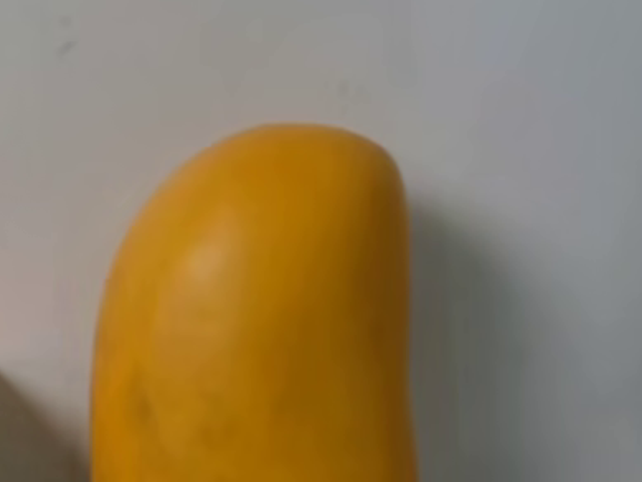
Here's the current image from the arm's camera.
point x=70, y=425 z-depth (cm): 23.1
point x=471, y=132 z distance from camera (cm): 23.0
far object point x=593, y=283 vs point x=391, y=448: point x=593, y=283
range point x=391, y=448 to point x=302, y=76 (cm): 8.6
dist point x=623, y=250 to point x=70, y=425 (cm): 13.6
